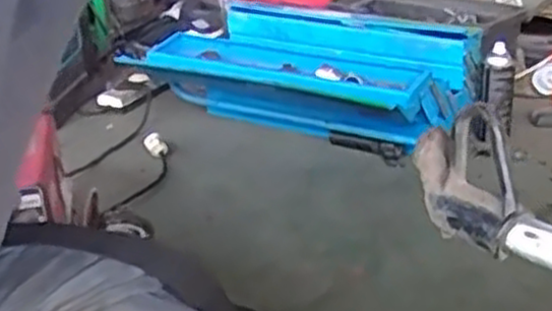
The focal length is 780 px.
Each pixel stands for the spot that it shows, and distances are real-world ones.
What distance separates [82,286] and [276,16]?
4.059 feet

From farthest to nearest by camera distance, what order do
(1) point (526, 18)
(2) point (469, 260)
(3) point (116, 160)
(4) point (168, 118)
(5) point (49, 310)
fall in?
1. (1) point (526, 18)
2. (4) point (168, 118)
3. (3) point (116, 160)
4. (2) point (469, 260)
5. (5) point (49, 310)

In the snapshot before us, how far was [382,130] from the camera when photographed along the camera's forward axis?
137.3 centimetres

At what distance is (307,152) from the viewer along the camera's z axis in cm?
147.7

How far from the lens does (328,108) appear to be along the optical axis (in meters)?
1.411

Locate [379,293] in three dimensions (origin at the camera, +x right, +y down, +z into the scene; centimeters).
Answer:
(14.2, 18.9, 106.5)

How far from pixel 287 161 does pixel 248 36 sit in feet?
1.019

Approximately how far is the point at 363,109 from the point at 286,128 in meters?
0.213

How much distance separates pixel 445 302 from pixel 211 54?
0.692 metres

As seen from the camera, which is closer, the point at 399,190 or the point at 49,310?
the point at 49,310

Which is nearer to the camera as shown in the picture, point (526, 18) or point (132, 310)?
point (132, 310)

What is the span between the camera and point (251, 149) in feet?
5.010

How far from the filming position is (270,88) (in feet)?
4.715

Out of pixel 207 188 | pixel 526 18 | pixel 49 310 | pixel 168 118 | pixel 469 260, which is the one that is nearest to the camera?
pixel 49 310

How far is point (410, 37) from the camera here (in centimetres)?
151.9

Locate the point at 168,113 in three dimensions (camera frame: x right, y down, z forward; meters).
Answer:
(-0.221, -0.087, 1.625)

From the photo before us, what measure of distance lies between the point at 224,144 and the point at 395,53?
1.256ft

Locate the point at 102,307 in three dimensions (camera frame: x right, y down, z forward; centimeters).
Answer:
(-9.7, 8.5, 44.4)

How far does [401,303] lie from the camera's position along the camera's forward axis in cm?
103.3

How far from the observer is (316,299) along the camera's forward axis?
3.585 feet

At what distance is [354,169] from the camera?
141.1 centimetres

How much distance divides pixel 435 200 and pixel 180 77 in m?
1.160

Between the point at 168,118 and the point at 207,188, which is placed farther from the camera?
the point at 168,118
